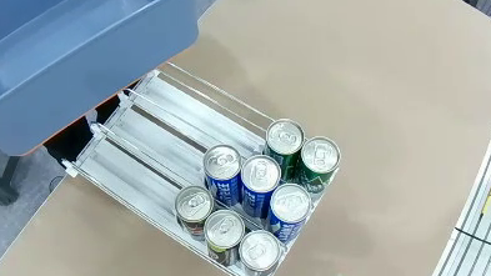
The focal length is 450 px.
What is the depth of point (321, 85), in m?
0.78
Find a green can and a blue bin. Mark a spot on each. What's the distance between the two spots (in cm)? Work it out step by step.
Green can: pixel (320, 159), depth ≈ 57.5 cm
Blue bin: pixel (84, 15), depth ≈ 54.0 cm
Gap in the image plane ≈ 35.5 cm
Depth gap = 57.5 − 54.0 = 3.5 cm
Total distance = √(gap in the image plane² + depth gap²) = √(35.5² + 3.5²) = 35.7 cm
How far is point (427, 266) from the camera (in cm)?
64.4
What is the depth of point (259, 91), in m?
0.78
